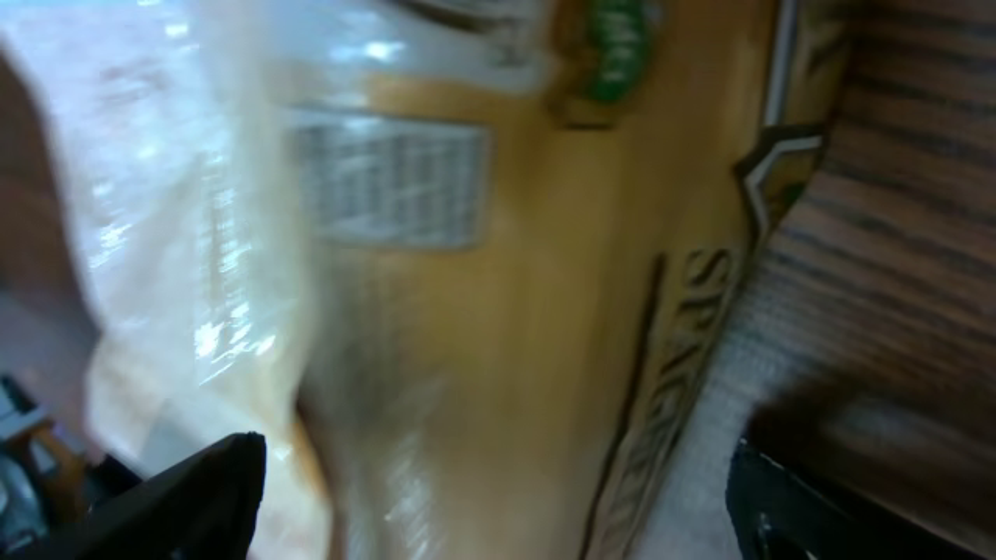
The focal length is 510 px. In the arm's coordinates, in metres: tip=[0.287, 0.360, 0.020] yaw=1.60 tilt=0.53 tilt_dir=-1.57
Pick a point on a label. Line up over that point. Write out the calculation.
Label: at (392, 170)
Spot straight below the gripper: (558, 382)
Offset right in the picture ≈ 0.004 m
Offset up in the picture ≈ 0.060 m
Picture right, in the arm's axes = (cos(yaw), sin(yaw)) = (cos(1.60), sin(1.60)) = (-0.029, 1.000)
Picture up, in the arm's axes = (-sin(yaw), cos(yaw)) = (-1.000, -0.029)
Move = offset right × picture right + offset up × picture up = 0.004 × (-0.029, 1.000) + 0.060 × (-1.000, -0.029) = (-0.060, 0.002) m
Target = tip + move = (0.287, 0.360) + (-0.060, 0.002) = (0.227, 0.362) m
Distance to move = √((-0.060)² + 0.002²) = 0.060 m
Lined up already (within 0.02 m)? 0.060 ≥ 0.02, so no
